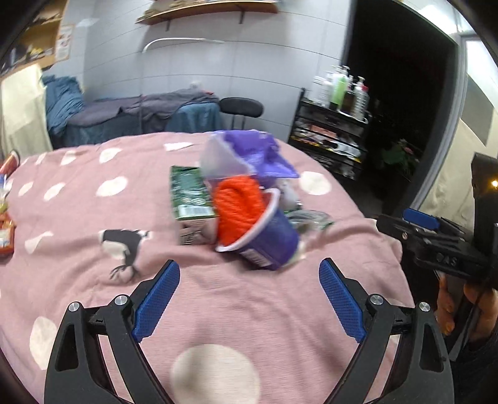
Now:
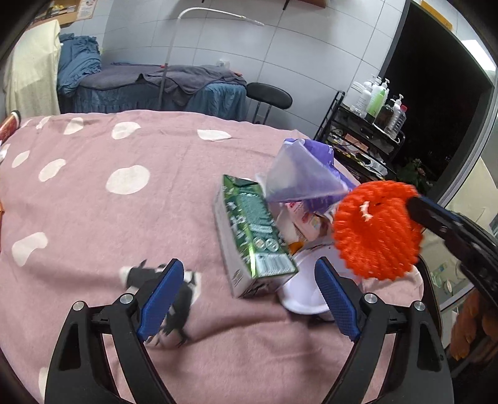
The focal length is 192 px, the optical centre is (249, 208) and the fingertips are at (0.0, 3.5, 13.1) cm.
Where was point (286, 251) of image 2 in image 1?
[210, 205]
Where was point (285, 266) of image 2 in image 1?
[205, 212]
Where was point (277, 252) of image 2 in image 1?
[202, 205]
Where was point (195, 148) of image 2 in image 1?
[162, 157]
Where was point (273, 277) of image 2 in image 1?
[194, 221]
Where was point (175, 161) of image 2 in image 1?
[146, 169]
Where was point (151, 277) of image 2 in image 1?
[117, 233]
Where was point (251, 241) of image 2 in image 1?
[179, 199]
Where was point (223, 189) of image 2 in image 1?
[170, 175]
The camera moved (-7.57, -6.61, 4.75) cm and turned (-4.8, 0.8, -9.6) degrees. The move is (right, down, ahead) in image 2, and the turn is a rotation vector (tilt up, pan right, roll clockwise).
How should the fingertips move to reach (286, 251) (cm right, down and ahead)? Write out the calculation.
In image 1: (210, 205)
Lens distortion: small
With the camera's turn undone = (210, 205) rotated by (4.8, -0.8, 9.6) degrees = (209, 182)
Parallax in x = 209 - 286 = -77 px
Pixels from centre = 209 - 249 = -40 px
Depth = (focal length * move right - pixels from centre * move ahead) / parallax = (192 * (-7.57) - (-40) * 4.75) / (-77) = (-1453.44 - (-190)) / (-77) = -1263.44 / (-77) = 16.4 cm
Right of the camera = (x - centre x) * depth / focal length = (286 - 249) * 16.4 / 192 = 3.2 cm
Down from the camera = (y - centre y) * depth / focal length = (251 - 208) * 16.4 / 192 = 3.7 cm
From the fingertips = (right, down, depth) - fingertips = (3.2, 3.7, 16.4) - (0.0, 3.5, 13.1) = (3.2, 0.2, 3.3) cm
Between the fingers? no
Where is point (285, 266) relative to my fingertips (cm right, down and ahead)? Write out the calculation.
In image 1: (205, 212)
Lens distortion: small
With the camera's turn undone = (205, 212) rotated by (4.8, -0.8, 9.6) degrees = (203, 188)
Parallax in x = 203 - 285 = -82 px
Pixels from centre = 203 - 249 = -46 px
Depth = (focal length * move right - pixels from centre * move ahead) / parallax = (192 * (-7.57) - (-46) * 4.75) / (-82) = (-1453.44 - (-218.5)) / (-82) = -1234.94 / (-82) = 15.1 cm
Right of the camera: about 3.0 cm
Down from the camera: about 4.8 cm
From the fingertips = (right, down, depth) - fingertips = (3.0, 4.8, 15.1) - (0.0, 3.5, 13.1) = (3.0, 1.3, 2.0) cm
Between the fingers? no
